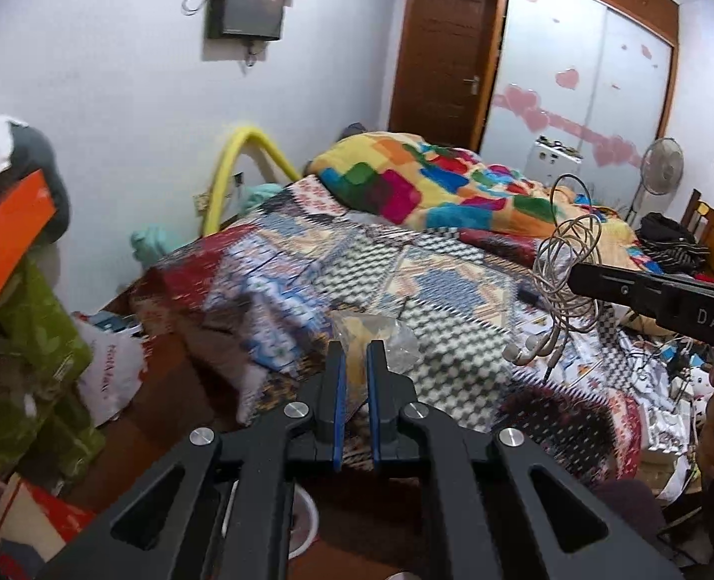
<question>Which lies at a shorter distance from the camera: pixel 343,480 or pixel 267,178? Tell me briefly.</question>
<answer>Pixel 343,480 is nearer the lens.</answer>
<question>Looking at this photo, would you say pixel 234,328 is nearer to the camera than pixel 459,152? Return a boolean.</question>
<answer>True</answer>
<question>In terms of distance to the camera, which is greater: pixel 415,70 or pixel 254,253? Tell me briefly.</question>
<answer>Pixel 415,70 is farther.</answer>
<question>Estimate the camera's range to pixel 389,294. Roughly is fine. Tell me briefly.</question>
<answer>I'd say 52 cm.</answer>
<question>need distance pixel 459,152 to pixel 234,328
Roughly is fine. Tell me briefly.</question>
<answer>Close to 113 cm.</answer>
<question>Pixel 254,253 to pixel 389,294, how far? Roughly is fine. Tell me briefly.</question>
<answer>Best guess: 24 cm.</answer>
